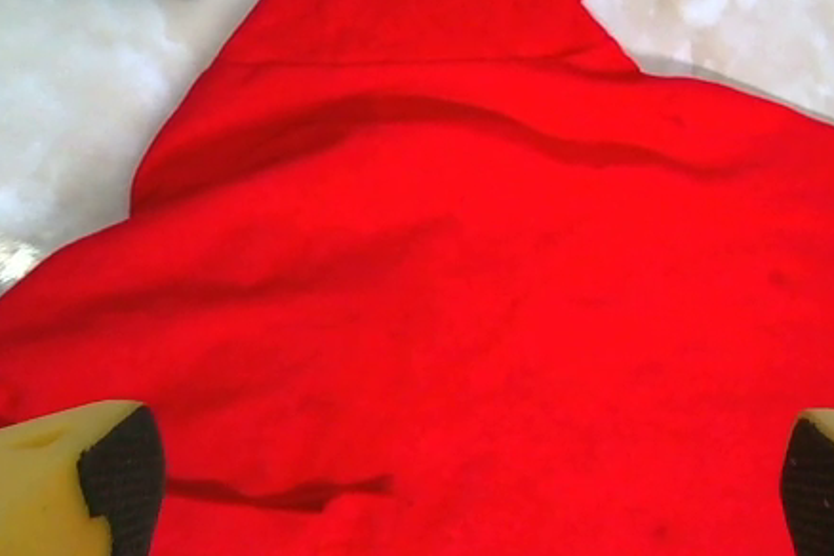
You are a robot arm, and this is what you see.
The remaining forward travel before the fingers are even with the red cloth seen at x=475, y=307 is thirteen centimetres.
